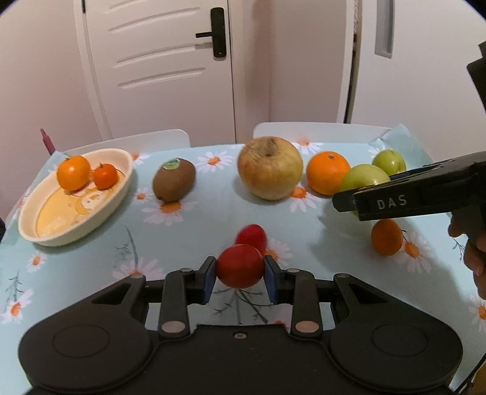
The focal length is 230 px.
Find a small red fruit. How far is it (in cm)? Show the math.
Location: (252, 235)
Endpoints: (239, 231), (266, 242)
Size in the image = √((266 − 239)² + (242 − 231)²) = 29 px
Real size ≈ 2.5 cm
Depth = focal length × real size ÷ size in the image = 230 × 2.5 ÷ 29 = 19.8 cm
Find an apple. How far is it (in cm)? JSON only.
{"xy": [388, 161], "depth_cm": 24.9}
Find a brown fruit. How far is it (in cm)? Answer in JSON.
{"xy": [174, 179], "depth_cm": 25.1}
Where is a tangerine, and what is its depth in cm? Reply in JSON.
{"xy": [326, 170], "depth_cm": 24.3}
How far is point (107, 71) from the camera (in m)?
0.898
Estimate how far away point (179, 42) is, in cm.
86.5
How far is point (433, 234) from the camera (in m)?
0.206
